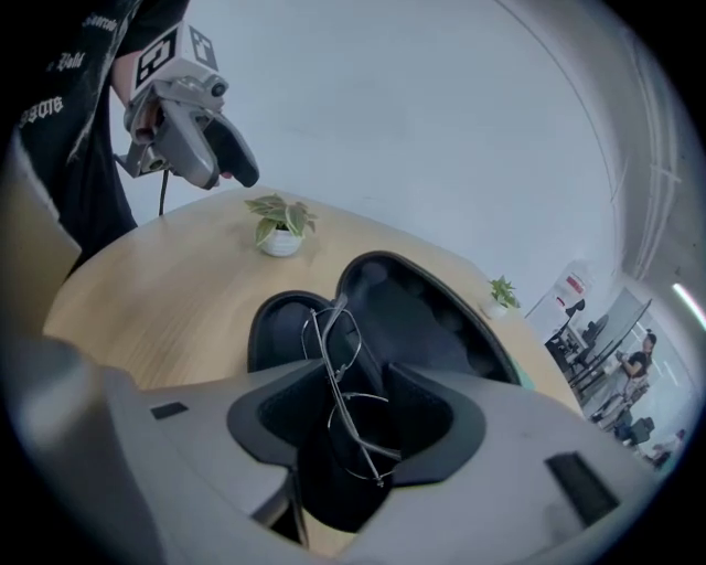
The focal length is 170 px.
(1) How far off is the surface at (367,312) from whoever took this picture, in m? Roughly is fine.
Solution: The distance between the lens and the surface at (367,312) is 0.13 m.
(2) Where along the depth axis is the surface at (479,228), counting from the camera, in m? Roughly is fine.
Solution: From where the picture was taken, the surface at (479,228) is about 0.69 m away.
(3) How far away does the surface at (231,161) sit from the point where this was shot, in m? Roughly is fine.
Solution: The surface at (231,161) is at a depth of 0.14 m.
